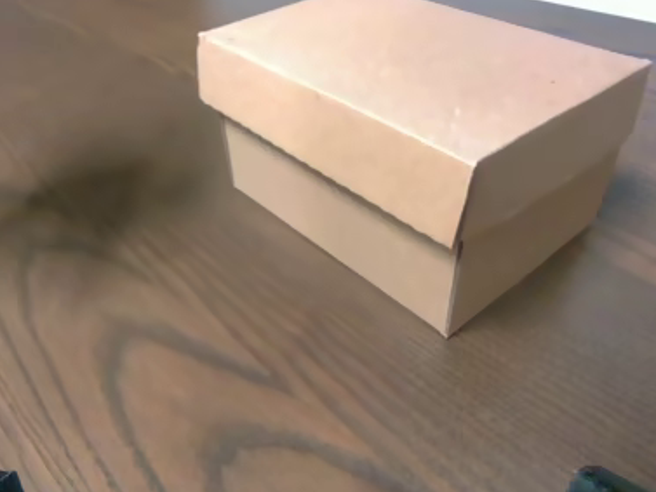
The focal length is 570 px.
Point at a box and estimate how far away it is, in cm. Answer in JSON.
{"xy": [428, 124], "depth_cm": 23.1}
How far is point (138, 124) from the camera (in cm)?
47.9
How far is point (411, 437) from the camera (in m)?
0.250
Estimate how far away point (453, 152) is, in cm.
21.7
